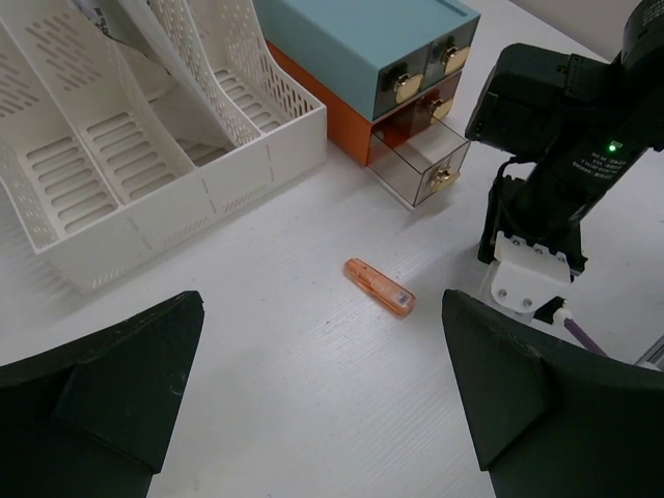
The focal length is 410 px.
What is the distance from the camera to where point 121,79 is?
522 mm

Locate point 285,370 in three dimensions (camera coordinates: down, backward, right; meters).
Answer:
(0.112, -0.393, -0.048)

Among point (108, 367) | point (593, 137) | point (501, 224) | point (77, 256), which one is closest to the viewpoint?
point (108, 367)

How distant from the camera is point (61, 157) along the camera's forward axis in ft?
1.71

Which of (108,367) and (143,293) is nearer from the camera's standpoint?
(108,367)

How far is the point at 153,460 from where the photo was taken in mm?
111

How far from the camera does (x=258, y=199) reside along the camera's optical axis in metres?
0.50

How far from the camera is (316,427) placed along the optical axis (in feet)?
1.21

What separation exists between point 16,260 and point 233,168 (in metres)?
0.27

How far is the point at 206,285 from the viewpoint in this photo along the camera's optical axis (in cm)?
43.7

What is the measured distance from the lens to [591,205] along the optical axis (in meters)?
0.32

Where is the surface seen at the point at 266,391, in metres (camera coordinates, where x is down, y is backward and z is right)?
(0.129, -0.383, -0.065)

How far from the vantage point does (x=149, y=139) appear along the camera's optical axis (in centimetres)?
54.1

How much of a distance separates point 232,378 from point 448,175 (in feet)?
1.07

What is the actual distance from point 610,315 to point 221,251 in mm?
430

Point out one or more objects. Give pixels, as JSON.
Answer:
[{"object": "clear drawer", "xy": [420, 166]}]

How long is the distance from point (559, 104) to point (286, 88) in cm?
33.0

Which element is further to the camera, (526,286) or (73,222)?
(73,222)
